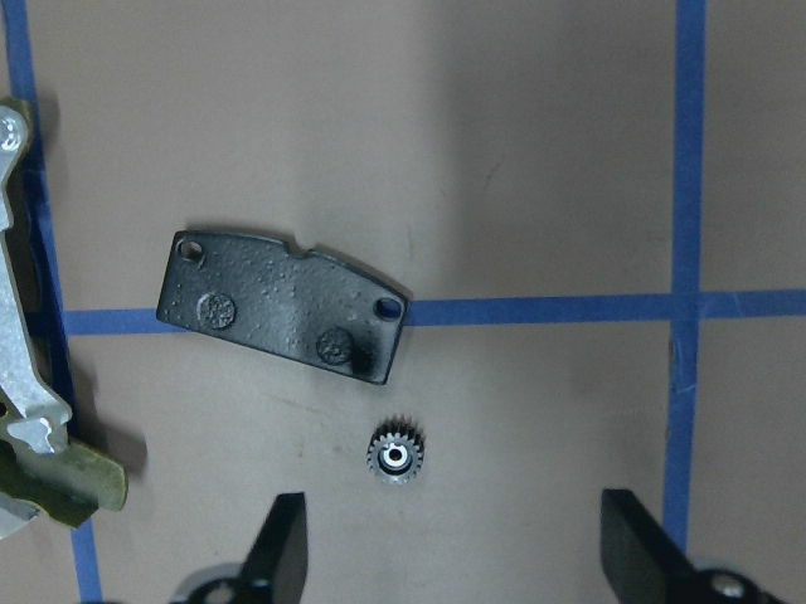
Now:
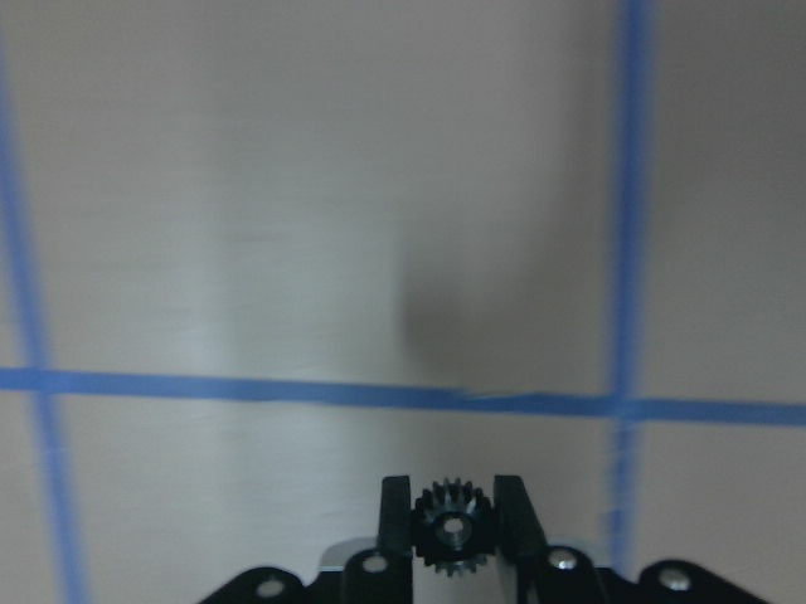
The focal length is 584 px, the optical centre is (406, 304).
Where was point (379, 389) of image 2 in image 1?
out of view
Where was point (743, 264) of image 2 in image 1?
out of view
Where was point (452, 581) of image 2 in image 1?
on the gripper
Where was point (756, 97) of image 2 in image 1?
out of view
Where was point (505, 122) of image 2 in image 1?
out of view
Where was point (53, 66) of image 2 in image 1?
out of view
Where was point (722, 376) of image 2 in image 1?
out of view
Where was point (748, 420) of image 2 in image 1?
out of view
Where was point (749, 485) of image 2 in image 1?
out of view
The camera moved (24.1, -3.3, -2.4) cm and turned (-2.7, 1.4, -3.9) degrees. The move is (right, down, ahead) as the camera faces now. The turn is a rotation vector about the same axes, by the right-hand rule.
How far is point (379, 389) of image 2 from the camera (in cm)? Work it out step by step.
Same point in image 1: out of view, so can't triangulate
Depth ~ 24.0 cm
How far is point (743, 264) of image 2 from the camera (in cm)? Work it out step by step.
Same point in image 1: out of view, so can't triangulate
Depth ~ 22.4 cm
